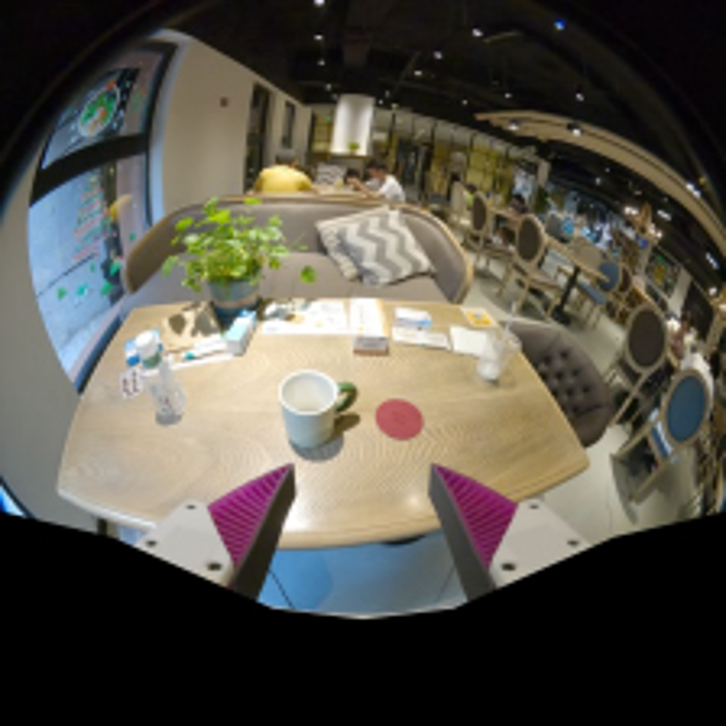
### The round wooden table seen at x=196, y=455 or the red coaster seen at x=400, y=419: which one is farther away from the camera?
The red coaster.

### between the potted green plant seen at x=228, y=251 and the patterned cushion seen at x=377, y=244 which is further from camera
The patterned cushion.

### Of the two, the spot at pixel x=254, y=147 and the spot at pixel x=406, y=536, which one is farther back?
The spot at pixel x=254, y=147.

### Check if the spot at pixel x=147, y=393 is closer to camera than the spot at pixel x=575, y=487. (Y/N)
Y.

